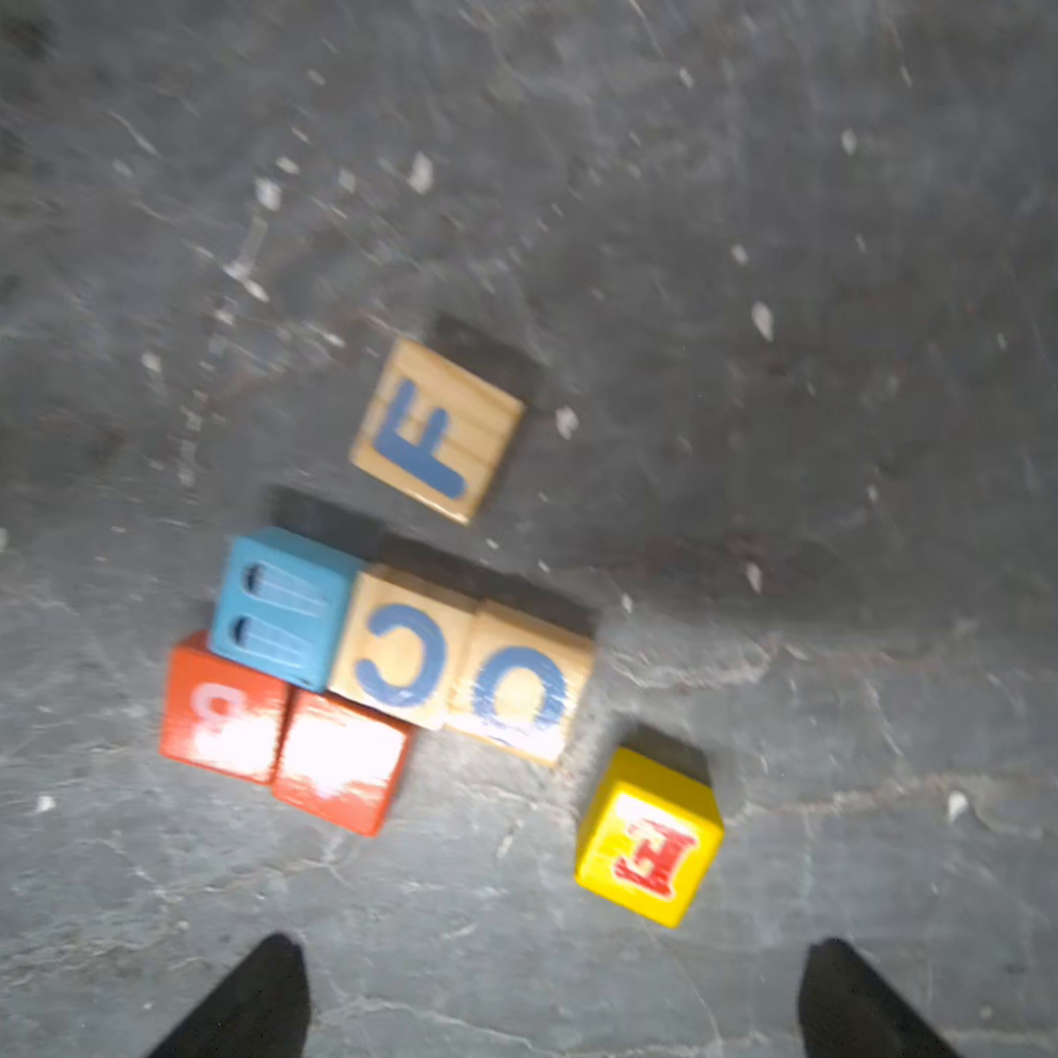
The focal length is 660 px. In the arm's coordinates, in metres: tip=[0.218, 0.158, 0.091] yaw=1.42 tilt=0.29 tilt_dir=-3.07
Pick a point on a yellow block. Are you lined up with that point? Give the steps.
Yellow block: at (653, 819)
Going straight down, the gripper lands at: (589, 733)
Offset right in the image ≈ 0.016 m
Offset up in the image ≈ -0.013 m
Image right, in the arm's axes = (cos(yaw), sin(yaw)) = (cos(1.42), sin(1.42)) = (0.150, 0.989)
Image up, in the arm's axes = (-sin(yaw), cos(yaw)) = (-0.989, 0.150)
Move = offset right * image right + offset up * image up = 0.016 * (0.150, 0.989) + (-0.013) * (-0.989, 0.150) = (0.015, 0.014) m
Goal = tip + move = (0.218, 0.158) + (0.015, 0.014) = (0.233, 0.172) m
Length of the move = sqrt(0.015^2 + 0.014^2) = 0.021 m
Lined up (within 0.02 m)? 0.021 >= 0.02, so no
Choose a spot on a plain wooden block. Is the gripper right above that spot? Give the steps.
Plain wooden block: at (411, 619)
Going straight down, the gripper lands at: (589, 733)
Offset right in the image ≈ -0.042 m
Offset up in the image ≈ 0.032 m
Image right, in the arm's axes = (cos(yaw), sin(yaw)) = (cos(1.42), sin(1.42)) = (0.150, 0.989)
Image up, in the arm's axes = (-sin(yaw), cos(yaw)) = (-0.989, 0.150)
Move = offset right * image right + offset up * image up = -0.042 * (0.150, 0.989) + 0.032 * (-0.989, 0.150) = (-0.038, -0.037) m
Goal = tip + move = (0.218, 0.158) + (-0.038, -0.037) = (0.180, 0.121) m
Length of the move = sqrt((-0.038)^2 + (-0.037)^2) = 0.053 m
Lined up (within 0.02 m)? 0.053 >= 0.02, so no
